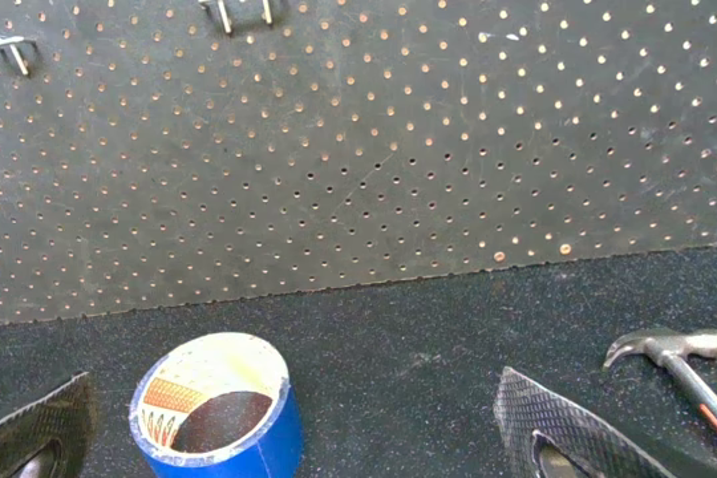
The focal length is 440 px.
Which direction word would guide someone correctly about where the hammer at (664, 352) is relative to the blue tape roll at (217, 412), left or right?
right

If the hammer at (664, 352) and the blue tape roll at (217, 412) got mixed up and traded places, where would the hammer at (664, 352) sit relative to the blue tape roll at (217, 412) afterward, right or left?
left

